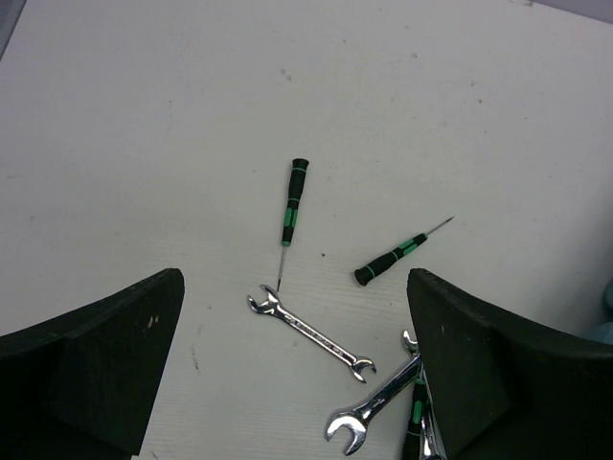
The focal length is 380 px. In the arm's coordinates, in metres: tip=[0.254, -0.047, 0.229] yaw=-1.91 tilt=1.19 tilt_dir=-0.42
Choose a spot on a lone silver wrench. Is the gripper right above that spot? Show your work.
Lone silver wrench: at (311, 333)
Going straight down, the gripper lands at: (258, 319)
Offset right in the image ~ 0.053 m
Offset up in the image ~ -0.013 m
Image right, in the arm's axes = (cos(yaw), sin(yaw)) = (cos(-1.91), sin(-1.91)) = (-0.333, -0.943)
Image up, in the arm's axes = (-sin(yaw), cos(yaw)) = (0.943, -0.333)
Move = offset right * image right + offset up * image up = 0.053 * (-0.333, -0.943) + (-0.013) * (0.943, -0.333) = (-0.030, -0.046) m
New position = tip + move = (0.254, -0.047) + (-0.030, -0.046) = (0.224, -0.093) m
Distance to move = sqrt((-0.030)**2 + (-0.046)**2) = 0.055 m
Lined up (within 0.02 m)? 0.055 >= 0.02, so no
